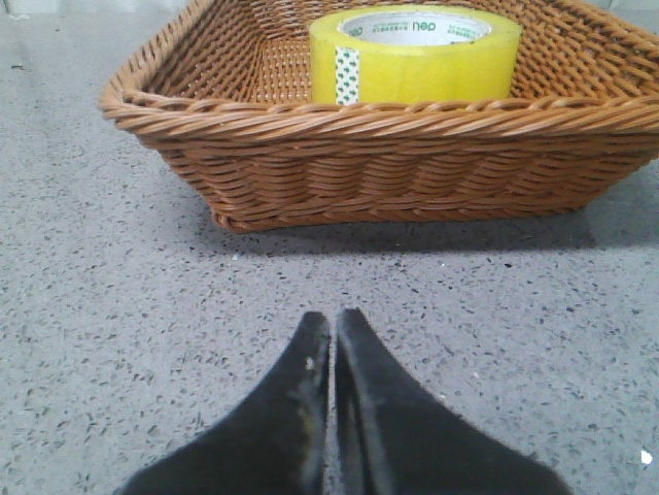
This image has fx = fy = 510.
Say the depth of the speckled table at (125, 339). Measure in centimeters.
About 18.2 cm
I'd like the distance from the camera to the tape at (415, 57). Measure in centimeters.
About 23.3 cm
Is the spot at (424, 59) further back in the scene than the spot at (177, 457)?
Yes
